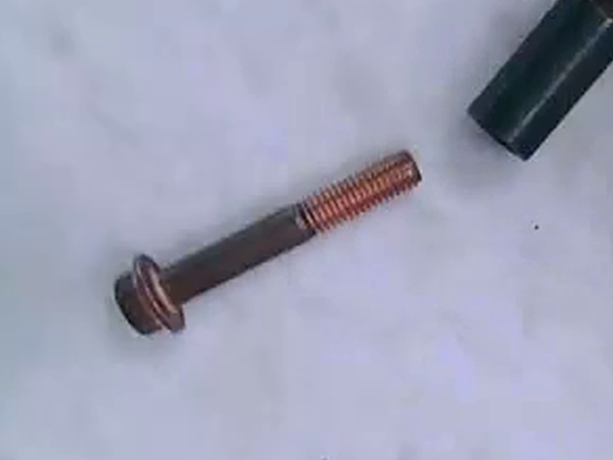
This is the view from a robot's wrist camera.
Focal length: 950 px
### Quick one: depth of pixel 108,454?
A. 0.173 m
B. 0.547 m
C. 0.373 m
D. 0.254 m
D

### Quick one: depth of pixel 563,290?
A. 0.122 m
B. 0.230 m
B

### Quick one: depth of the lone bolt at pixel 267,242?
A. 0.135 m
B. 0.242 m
B

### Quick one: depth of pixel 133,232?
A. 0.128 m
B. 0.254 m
B

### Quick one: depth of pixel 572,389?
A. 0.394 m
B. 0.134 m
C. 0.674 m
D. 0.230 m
D

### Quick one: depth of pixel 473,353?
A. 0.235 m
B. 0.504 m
A

